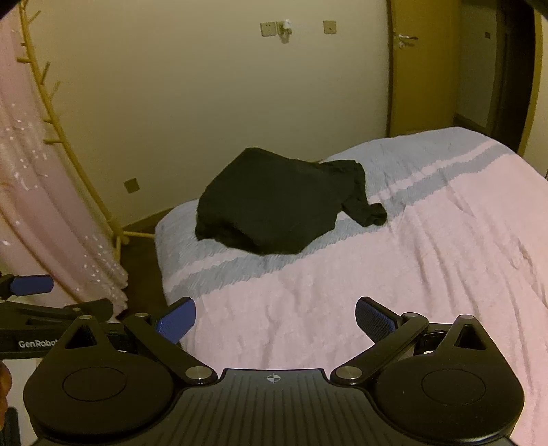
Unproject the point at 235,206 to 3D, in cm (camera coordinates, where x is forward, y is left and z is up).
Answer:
(55.6, 7.6, 7.2)

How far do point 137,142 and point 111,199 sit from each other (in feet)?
1.302

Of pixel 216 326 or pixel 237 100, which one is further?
pixel 237 100

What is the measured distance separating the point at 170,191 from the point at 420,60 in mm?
1939

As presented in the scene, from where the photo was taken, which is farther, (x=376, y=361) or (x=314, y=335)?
(x=314, y=335)

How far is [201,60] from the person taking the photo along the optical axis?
1023mm

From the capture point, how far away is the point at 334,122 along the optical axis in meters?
1.510

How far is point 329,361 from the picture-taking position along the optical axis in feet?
1.216

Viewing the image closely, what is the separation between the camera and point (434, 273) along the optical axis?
446 millimetres

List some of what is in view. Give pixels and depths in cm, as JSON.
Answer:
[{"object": "wooden door", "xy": [421, 68], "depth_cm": 127.7}]

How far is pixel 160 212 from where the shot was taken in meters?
1.516

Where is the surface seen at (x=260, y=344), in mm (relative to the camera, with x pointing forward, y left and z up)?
(411, 17, -180)

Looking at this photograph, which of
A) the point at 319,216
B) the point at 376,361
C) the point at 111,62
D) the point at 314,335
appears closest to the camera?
the point at 376,361

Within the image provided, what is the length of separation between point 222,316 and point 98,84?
127.2cm

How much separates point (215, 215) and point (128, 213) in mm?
1178

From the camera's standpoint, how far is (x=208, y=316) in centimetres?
46.4

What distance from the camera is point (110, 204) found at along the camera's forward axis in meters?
1.343

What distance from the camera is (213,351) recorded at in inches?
16.21
